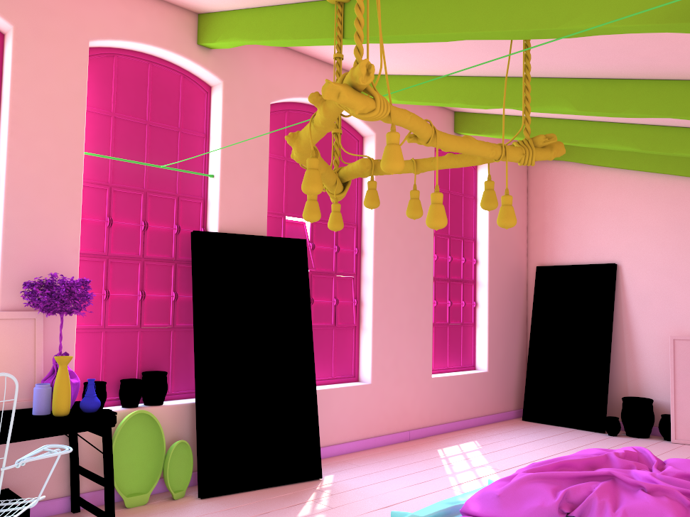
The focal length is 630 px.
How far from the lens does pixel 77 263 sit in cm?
477

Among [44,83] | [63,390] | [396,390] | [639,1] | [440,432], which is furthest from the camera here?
[440,432]

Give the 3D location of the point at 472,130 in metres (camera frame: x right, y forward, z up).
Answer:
(1.62, 8.05, 1.63)

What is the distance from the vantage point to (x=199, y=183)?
228 inches

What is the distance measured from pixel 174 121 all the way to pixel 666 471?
486 cm

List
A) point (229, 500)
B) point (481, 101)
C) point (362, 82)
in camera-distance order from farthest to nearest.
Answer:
1. point (481, 101)
2. point (229, 500)
3. point (362, 82)

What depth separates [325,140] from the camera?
694cm

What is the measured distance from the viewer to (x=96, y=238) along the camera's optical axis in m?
5.10

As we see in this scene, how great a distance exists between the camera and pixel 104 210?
16.9 ft

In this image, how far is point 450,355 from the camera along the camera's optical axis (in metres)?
8.38

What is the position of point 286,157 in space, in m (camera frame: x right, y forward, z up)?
(-0.60, 6.53, 1.05)

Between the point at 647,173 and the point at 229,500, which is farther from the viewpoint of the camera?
the point at 647,173

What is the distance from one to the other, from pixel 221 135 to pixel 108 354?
2.16 m

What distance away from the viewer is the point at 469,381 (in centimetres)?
829

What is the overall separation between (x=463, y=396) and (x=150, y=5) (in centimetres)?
582

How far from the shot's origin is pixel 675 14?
8.92ft

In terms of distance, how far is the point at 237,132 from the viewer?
19.2ft

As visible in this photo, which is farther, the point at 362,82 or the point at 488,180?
the point at 488,180

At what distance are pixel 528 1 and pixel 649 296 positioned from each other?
19.8 ft

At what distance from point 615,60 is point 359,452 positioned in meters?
4.50

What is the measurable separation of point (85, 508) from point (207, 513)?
86 centimetres

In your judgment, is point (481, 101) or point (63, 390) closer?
point (63, 390)

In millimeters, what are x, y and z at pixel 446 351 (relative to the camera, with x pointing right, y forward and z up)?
(1343, 8327, -1225)
